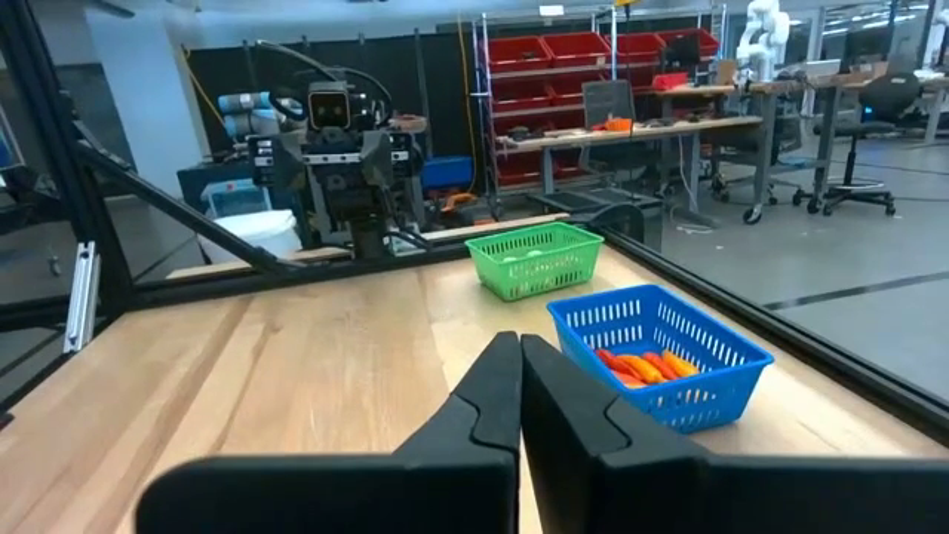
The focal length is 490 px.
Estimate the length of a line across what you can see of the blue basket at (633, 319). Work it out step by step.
Real size ~ 16.2 cm
Edges: (571, 298), (745, 406)
Size in the image = sqrt((745 - 571)**2 + (406 - 298)**2) = 205 px
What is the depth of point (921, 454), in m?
0.307
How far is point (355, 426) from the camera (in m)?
0.391
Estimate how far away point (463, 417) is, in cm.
6.7
